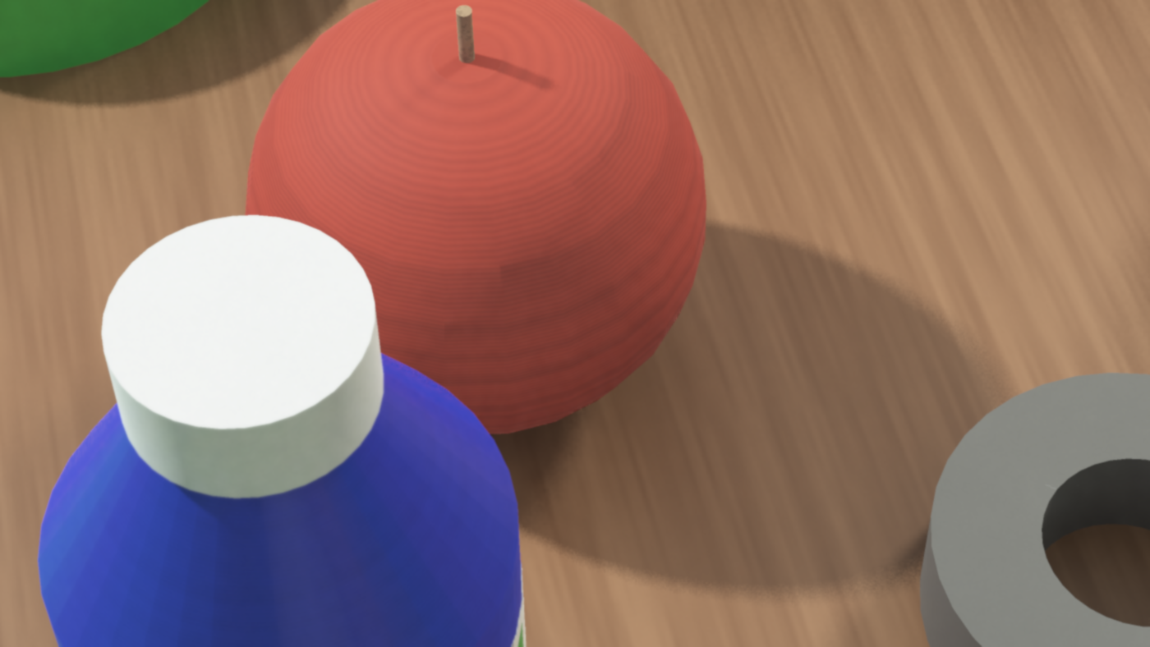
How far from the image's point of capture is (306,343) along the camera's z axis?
27.6cm

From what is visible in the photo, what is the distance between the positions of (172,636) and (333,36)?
147 millimetres

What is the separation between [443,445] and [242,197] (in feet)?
0.597

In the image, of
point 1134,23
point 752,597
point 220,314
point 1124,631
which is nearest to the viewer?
point 220,314

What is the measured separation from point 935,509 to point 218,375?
0.165 metres

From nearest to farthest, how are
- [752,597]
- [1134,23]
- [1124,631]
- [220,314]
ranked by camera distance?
[220,314]
[1124,631]
[752,597]
[1134,23]

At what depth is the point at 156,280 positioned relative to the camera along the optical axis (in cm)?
28.2

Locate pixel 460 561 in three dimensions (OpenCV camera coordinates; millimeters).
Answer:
(-14, 28, 299)

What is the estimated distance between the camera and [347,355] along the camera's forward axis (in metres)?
0.275

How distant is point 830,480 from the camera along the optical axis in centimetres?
43.2

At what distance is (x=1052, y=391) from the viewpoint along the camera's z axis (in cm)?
41.9

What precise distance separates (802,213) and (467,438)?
6.76 inches

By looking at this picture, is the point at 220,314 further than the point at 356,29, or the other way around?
the point at 356,29

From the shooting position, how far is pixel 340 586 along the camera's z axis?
0.288 metres

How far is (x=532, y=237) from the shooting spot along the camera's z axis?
388 mm

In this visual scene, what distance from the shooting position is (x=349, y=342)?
0.276 meters

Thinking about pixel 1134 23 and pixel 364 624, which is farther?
pixel 1134 23

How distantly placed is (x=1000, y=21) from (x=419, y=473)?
0.792 feet

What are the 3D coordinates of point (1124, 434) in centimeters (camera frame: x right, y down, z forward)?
(9.0, 1.8, 41.3)

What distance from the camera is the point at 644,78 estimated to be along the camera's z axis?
16.05 inches

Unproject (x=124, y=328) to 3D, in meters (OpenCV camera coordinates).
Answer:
(-0.049, 0.001, 0.278)

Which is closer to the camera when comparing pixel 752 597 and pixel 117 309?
pixel 117 309

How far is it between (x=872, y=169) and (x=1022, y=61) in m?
0.042
